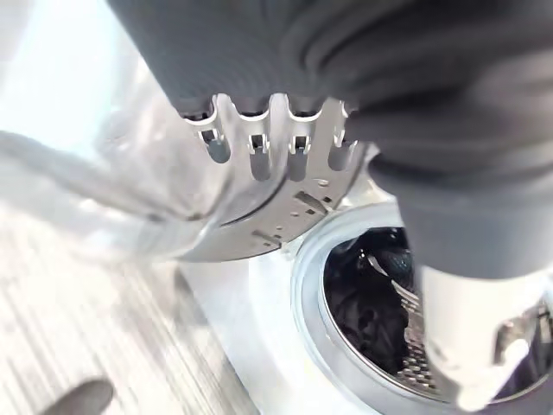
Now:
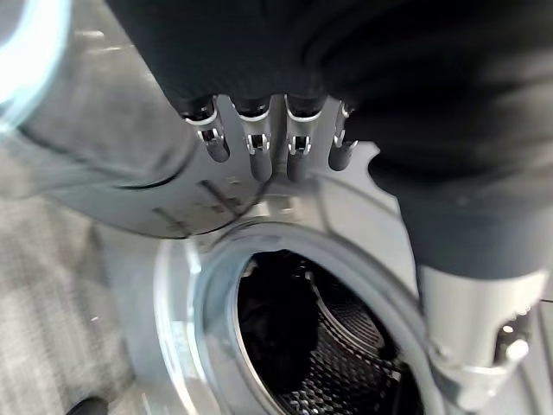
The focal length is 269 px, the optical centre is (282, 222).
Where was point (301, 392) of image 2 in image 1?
[405, 371]
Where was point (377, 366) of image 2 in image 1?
hidden
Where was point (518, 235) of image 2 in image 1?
on the gripper
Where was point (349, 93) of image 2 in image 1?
on the gripper
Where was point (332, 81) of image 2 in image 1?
on the gripper
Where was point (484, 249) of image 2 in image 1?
on the gripper
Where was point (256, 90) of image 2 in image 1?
on the gripper
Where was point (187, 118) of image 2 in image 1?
on the gripper
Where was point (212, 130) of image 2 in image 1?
on the gripper
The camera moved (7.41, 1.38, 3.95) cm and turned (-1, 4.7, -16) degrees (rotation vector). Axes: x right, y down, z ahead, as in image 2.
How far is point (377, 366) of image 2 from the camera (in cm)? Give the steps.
In image 1: hidden, so can't triangulate
Depth by eye: about 68.2 cm
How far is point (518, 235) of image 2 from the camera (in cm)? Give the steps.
In image 1: it moves with the camera, so can't triangulate
Depth by eye: about 6.4 cm
